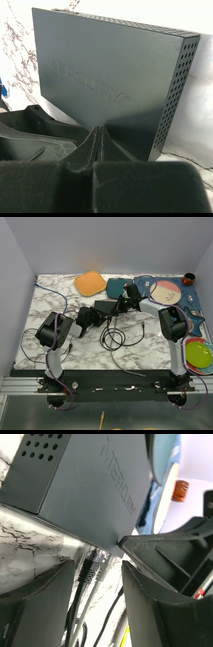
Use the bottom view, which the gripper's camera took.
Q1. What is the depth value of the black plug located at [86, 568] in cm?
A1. 15.4 centimetres.

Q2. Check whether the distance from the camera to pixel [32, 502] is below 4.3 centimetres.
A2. Nope.

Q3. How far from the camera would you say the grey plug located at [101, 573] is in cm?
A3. 19.2 centimetres.

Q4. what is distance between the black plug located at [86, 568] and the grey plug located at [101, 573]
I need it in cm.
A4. 4.2 centimetres.

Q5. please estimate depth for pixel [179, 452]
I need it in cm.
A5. 47.6 centimetres.

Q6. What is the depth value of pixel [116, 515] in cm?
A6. 14.1 centimetres.

